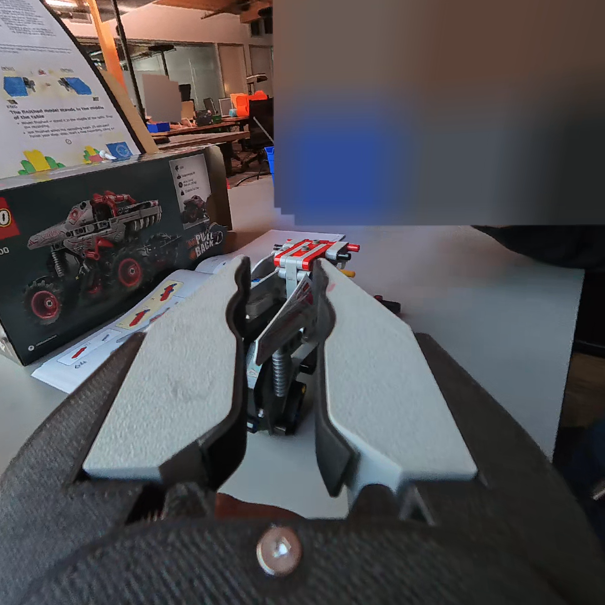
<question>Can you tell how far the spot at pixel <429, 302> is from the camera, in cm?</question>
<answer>About 35.3 centimeters</answer>
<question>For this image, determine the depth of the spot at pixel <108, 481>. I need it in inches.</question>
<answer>About 2.4 inches</answer>
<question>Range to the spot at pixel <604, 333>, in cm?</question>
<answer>About 40.9 centimeters</answer>
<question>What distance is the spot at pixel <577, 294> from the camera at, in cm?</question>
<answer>About 34.6 centimeters</answer>
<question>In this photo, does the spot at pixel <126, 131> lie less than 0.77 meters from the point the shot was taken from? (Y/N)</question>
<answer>Y</answer>
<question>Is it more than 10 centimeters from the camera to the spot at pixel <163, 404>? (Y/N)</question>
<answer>N</answer>
